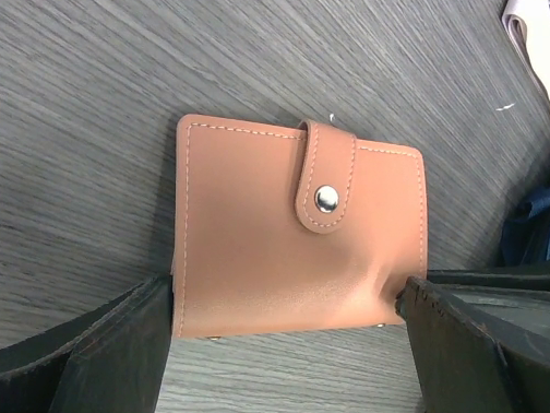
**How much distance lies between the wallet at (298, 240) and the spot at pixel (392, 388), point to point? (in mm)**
162 millimetres

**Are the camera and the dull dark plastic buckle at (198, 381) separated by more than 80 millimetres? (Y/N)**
I can't spot any dull dark plastic buckle.

